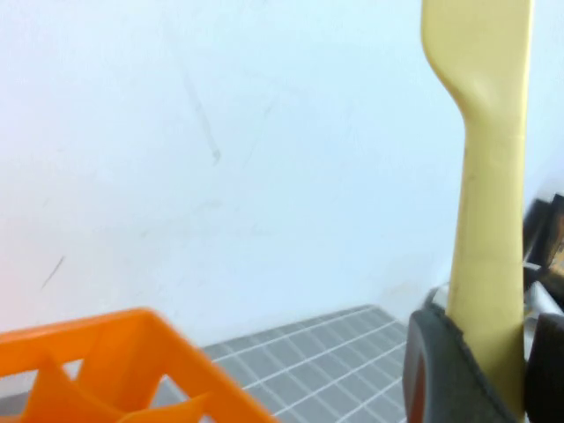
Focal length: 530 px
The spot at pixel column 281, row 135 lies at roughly 0.483 metres from the camera.
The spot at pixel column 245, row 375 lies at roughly 0.586 metres from the camera.
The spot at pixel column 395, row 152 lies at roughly 0.648 metres from the camera.
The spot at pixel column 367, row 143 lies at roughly 0.595 metres from the camera.
